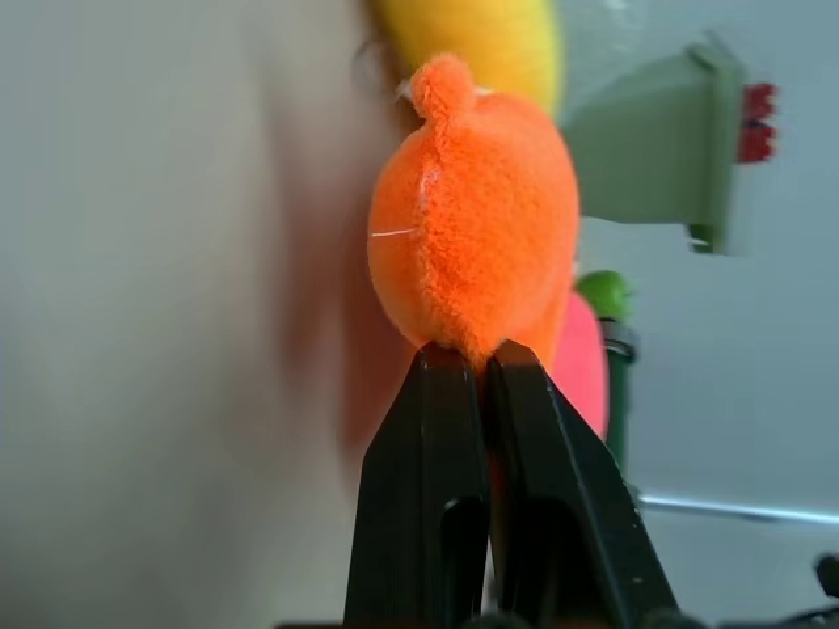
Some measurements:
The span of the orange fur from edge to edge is 4.1 cm.
